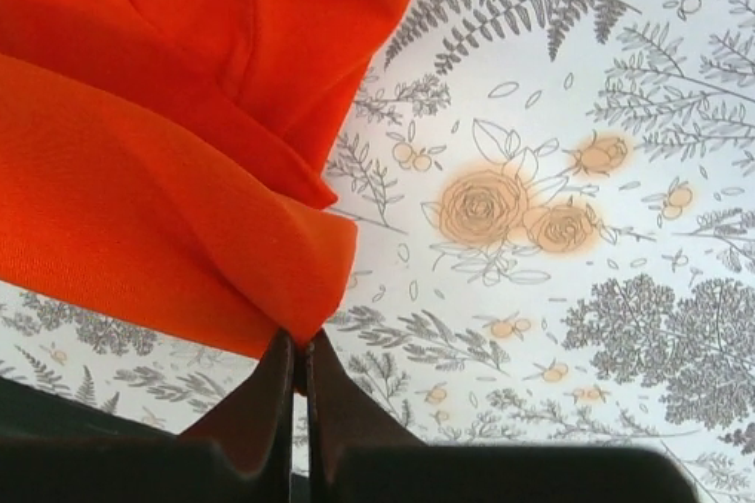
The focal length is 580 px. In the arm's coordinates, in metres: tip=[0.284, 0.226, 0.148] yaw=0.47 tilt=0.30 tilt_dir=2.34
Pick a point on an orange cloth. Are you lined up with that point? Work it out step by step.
Orange cloth: at (160, 18)
Spot straight below the gripper: (332, 146)
Error right in the picture ≈ -0.069 m
Error up in the picture ≈ 0.053 m
Picture right, in the arm's axes = (cos(yaw), sin(yaw)) = (cos(0.47), sin(0.47)) = (0.892, 0.453)
Picture up, in the arm's axes = (-sin(yaw), cos(yaw)) = (-0.453, 0.892)
Move = error right × picture right + error up × picture up = -0.069 × (0.892, 0.453) + 0.053 × (-0.453, 0.892) = (-0.086, 0.016) m
New position = tip + move = (0.284, 0.226) + (-0.086, 0.016) = (0.198, 0.242) m
Distance to move = √((-0.086)² + 0.016²) = 0.087 m
Lined up (within 0.02 m)? 0.087 ≥ 0.02, so no
